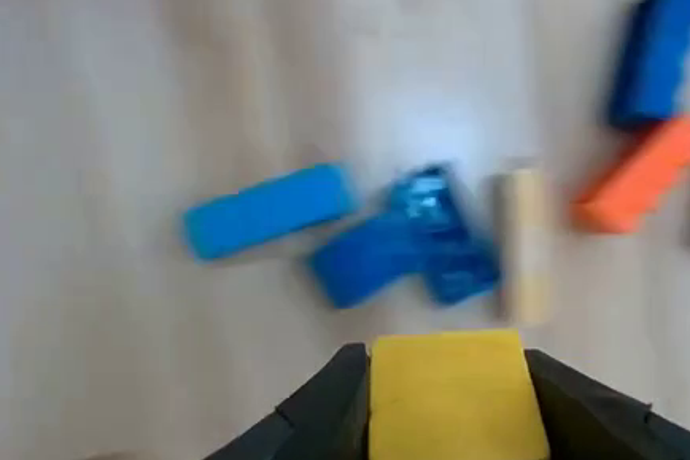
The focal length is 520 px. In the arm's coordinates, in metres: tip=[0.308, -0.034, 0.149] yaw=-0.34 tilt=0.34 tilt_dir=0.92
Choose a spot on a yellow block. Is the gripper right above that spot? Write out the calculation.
Yellow block: at (457, 419)
Spot straight below the gripper: (448, 366)
Error right in the picture ~ -0.002 m
Error up in the picture ~ -0.005 m
Picture right, in the arm's axes = (cos(yaw), sin(yaw)) = (cos(-0.34), sin(-0.34)) = (0.943, -0.333)
Picture up, in the arm's axes = (-sin(yaw), cos(yaw)) = (0.333, 0.943)
Move = error right * picture right + error up * picture up = -0.002 * (0.943, -0.333) + (-0.005) * (0.333, 0.943) = (-0.004, -0.004) m
Target = tip + move = (0.308, -0.034) + (-0.004, -0.004) = (0.304, -0.038) m
Length of the move = sqrt((-0.004)**2 + (-0.004)**2) = 0.006 m
Lined up (within 0.02 m)? 0.006 < 0.02, so yes
